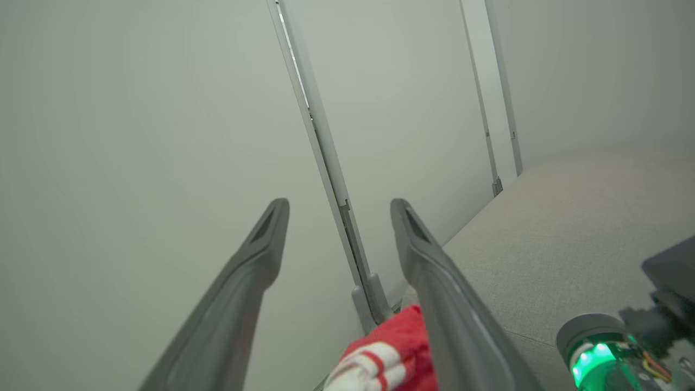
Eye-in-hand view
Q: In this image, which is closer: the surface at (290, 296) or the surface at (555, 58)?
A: surface at (290, 296)
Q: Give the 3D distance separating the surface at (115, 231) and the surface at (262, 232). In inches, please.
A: 20.6
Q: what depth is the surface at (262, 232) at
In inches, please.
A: 3.5
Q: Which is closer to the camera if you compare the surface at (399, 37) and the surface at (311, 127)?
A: surface at (311, 127)
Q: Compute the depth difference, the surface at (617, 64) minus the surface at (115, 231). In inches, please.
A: 17.2
